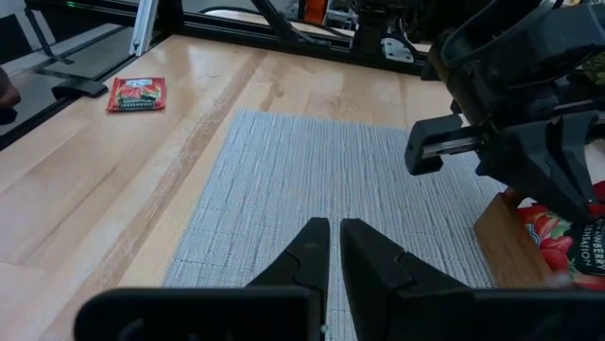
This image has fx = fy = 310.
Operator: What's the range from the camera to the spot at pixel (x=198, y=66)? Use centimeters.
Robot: About 48.0 cm from the camera.
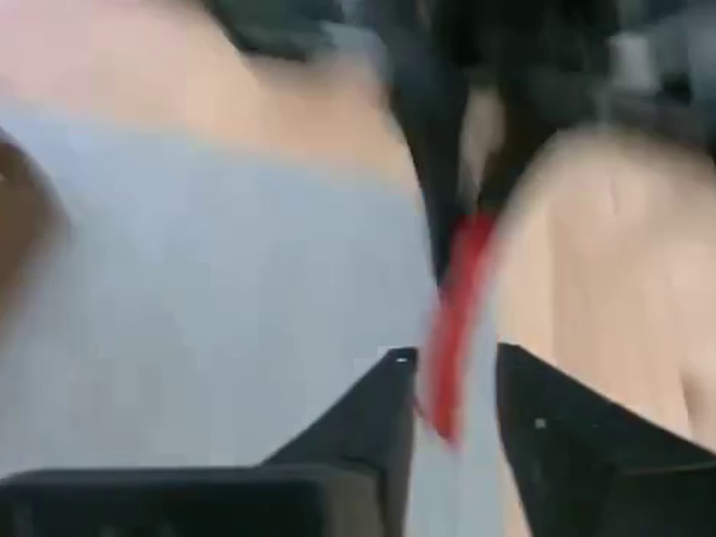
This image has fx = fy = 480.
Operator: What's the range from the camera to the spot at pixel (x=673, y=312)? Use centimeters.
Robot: About 34.5 cm from the camera.
